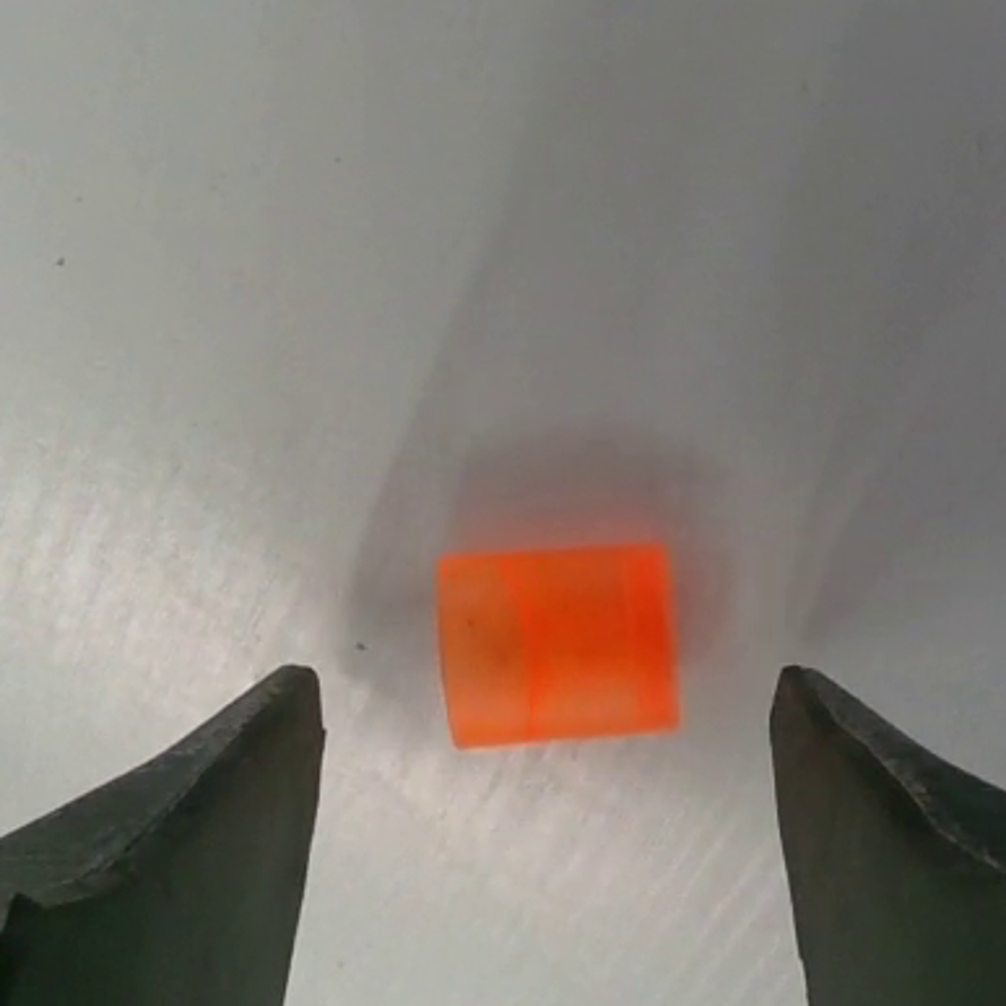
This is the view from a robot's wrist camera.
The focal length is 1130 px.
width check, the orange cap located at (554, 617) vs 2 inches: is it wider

No.

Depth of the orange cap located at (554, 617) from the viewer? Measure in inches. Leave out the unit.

5.7

